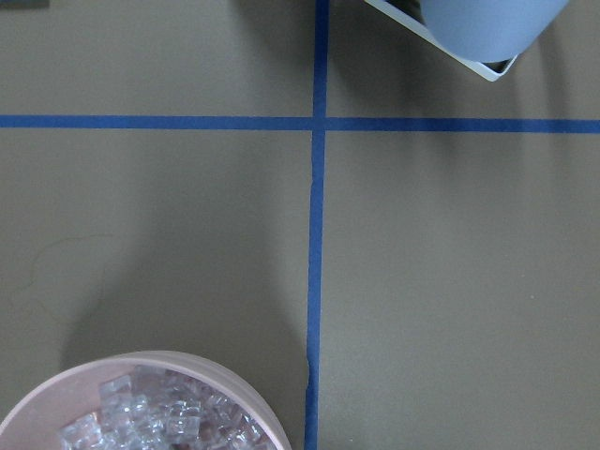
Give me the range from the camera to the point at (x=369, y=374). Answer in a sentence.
The point at (x=369, y=374) is at a depth of 13.4 inches.
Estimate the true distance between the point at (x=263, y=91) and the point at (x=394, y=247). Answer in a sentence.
The vector from the point at (x=263, y=91) to the point at (x=394, y=247) has a length of 6.2 inches.
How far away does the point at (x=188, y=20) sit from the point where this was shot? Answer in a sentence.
The estimated depth of the point at (x=188, y=20) from the camera is 13.3 inches.
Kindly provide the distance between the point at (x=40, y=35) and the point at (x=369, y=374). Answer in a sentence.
The distance from the point at (x=40, y=35) to the point at (x=369, y=374) is 14.8 inches.
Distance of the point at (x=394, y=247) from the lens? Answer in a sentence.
The point at (x=394, y=247) has a depth from the camera of 13.2 inches.
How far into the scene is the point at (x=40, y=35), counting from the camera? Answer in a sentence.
From the lens, the point at (x=40, y=35) is about 13.6 inches away.
